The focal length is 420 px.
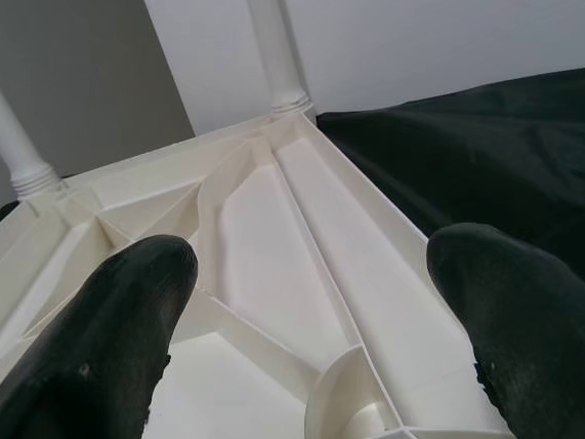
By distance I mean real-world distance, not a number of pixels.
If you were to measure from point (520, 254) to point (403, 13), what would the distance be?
0.393m

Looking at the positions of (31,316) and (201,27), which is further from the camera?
(201,27)

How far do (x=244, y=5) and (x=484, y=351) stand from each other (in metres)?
0.440

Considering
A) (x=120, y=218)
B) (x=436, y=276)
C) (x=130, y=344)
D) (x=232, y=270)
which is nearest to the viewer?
(x=130, y=344)

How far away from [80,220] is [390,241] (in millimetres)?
368

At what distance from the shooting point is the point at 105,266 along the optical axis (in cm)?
8.0

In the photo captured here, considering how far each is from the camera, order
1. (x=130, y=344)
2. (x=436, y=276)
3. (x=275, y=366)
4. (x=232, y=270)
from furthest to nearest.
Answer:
(x=232, y=270) > (x=275, y=366) > (x=436, y=276) > (x=130, y=344)

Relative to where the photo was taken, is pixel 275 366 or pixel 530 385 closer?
pixel 530 385

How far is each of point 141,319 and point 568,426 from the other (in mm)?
70

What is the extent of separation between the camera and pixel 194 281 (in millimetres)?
98

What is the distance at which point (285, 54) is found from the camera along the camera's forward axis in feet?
1.384

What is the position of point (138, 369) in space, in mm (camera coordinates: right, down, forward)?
(-26, 26, 70)

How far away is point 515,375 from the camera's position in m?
0.074

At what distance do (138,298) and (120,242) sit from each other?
0.318m

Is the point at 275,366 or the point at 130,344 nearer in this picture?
the point at 130,344

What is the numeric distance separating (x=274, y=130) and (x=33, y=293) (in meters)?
0.272

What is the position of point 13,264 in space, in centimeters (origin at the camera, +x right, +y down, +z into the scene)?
(-24.5, 3.9, 35.6)

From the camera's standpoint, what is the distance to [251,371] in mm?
180

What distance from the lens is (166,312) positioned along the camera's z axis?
0.082 m

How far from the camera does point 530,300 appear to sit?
0.070 m

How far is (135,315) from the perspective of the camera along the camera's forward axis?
2.77 inches

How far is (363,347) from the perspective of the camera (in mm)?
152

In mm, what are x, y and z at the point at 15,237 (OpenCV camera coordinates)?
(-283, 18, 414)
